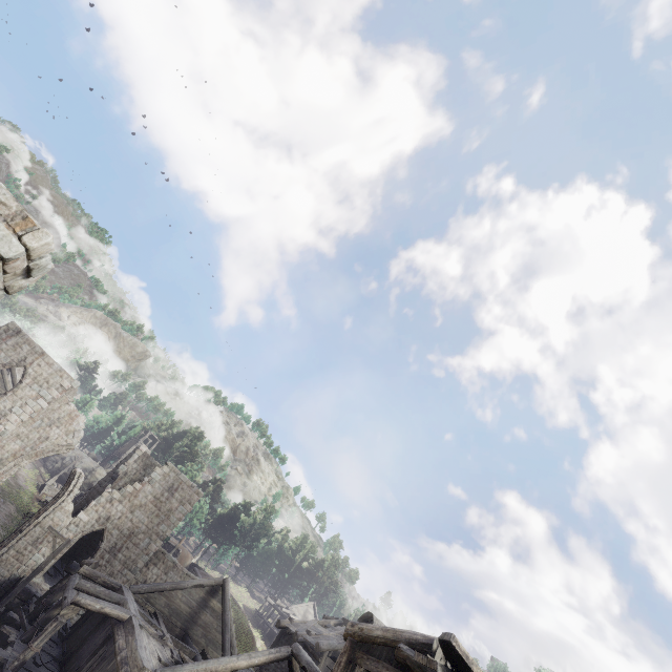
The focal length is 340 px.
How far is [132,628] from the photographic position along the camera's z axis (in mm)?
13891

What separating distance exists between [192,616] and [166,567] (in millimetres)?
8611

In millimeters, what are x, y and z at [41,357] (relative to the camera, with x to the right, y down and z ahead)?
(-20928, 1529, 23875)

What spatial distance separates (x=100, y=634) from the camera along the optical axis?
1506 cm

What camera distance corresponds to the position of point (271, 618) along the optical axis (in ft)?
221

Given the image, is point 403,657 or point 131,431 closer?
point 403,657

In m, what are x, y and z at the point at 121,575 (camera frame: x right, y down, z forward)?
(-15.34, 17.14, 24.00)

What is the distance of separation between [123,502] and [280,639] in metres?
15.8

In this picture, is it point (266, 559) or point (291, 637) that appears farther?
point (266, 559)

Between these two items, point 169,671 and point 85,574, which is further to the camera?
point 85,574

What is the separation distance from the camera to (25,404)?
22734 millimetres

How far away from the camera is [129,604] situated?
52.8ft

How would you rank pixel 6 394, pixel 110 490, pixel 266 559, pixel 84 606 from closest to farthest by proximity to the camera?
pixel 84 606 < pixel 6 394 < pixel 110 490 < pixel 266 559

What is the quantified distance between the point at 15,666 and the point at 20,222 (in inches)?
685

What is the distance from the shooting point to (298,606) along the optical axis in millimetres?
56656

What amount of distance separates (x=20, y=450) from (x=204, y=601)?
1560cm

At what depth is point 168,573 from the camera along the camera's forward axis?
26.7 m

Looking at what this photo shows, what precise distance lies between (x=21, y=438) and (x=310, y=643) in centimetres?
2407

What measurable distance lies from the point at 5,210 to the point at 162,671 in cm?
1486

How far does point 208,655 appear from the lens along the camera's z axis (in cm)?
1923

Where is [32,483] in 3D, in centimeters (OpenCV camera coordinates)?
(-3653, 1773, 4038)

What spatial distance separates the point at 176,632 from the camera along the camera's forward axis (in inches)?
755

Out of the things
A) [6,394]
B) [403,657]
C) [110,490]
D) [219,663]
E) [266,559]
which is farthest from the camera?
[266,559]
